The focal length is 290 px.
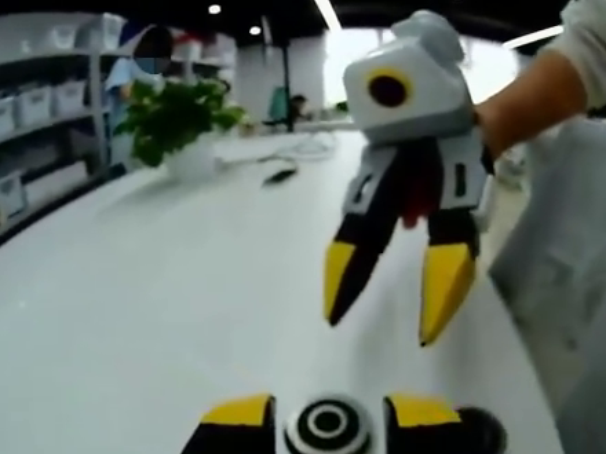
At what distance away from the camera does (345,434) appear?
11.1 centimetres

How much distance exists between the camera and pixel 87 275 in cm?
31.4

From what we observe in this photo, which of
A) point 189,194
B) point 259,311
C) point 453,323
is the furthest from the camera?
point 189,194

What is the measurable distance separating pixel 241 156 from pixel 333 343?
0.961 metres

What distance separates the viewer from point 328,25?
167.36 inches

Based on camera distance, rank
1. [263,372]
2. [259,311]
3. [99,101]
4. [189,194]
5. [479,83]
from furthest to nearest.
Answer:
1. [479,83]
2. [99,101]
3. [189,194]
4. [259,311]
5. [263,372]

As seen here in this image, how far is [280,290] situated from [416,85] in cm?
19.9

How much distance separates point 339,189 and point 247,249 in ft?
0.888

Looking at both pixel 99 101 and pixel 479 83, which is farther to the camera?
pixel 479 83

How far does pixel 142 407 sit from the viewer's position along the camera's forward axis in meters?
0.143

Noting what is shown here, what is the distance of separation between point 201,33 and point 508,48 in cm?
516.3

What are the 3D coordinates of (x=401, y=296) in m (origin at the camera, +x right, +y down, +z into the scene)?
(0.085, 0.059, 0.237)

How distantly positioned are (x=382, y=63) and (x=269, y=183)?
1.609 feet

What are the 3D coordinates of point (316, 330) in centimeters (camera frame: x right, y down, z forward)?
(0.9, 7.7, 20.8)

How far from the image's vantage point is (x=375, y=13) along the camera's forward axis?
3948 mm

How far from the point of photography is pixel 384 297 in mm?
238

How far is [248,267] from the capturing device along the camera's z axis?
30.2cm

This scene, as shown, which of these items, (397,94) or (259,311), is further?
(259,311)

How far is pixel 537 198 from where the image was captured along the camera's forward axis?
0.730 feet

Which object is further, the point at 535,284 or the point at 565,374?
the point at 535,284

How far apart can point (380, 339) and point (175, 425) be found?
151mm

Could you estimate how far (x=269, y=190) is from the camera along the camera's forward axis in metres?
0.578

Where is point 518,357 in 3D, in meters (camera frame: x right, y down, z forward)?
(0.154, 0.089, 0.152)
